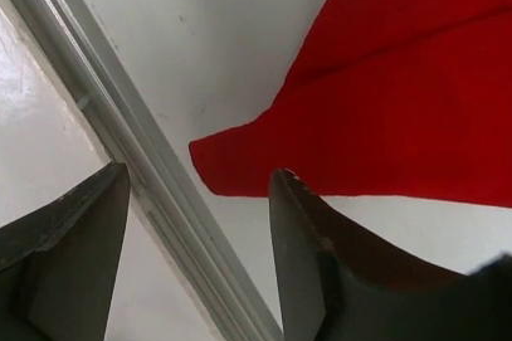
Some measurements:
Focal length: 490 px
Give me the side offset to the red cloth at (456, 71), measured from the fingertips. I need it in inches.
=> It comes to 3.2 in right.
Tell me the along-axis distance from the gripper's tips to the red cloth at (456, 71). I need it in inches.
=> Roughly 1.1 in ahead of the tips.
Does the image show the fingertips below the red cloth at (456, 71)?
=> Yes.
